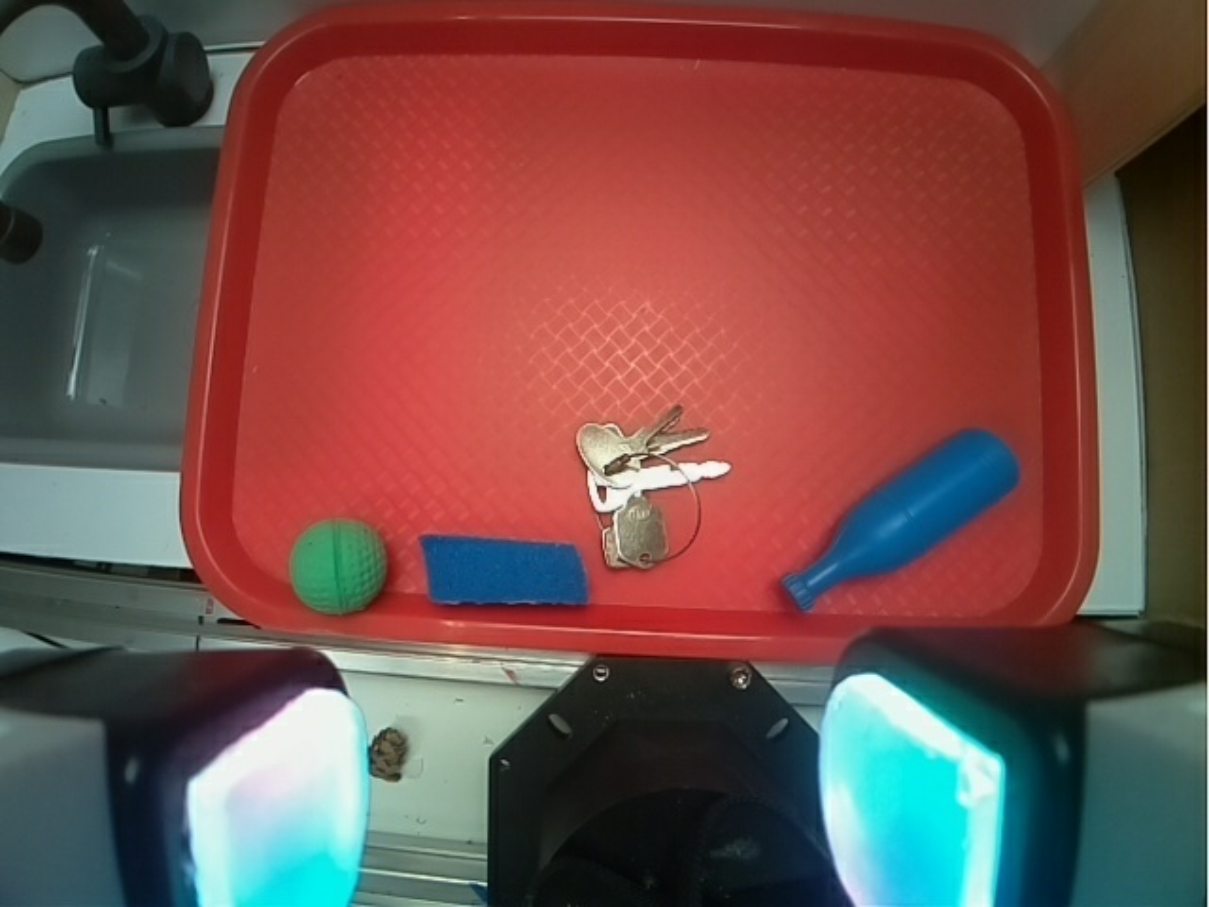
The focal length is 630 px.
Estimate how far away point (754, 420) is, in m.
0.287
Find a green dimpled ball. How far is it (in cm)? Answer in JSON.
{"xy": [339, 567], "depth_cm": 25.9}
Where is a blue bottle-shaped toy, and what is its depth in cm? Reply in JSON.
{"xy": [907, 516], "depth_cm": 25.9}
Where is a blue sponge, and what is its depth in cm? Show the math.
Location: (503, 569)
Opposite edges: (425, 570), (584, 570)
Size in the image = 584 − 425 = 159 px
Real size ≈ 6.9 cm
Depth = focal length × real size / size in the image = 630 × 6.9 / 159 = 27.3 cm
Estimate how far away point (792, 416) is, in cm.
28.7
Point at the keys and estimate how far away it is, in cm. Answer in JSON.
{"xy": [643, 482], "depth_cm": 28.2}
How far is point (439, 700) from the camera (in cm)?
29.4
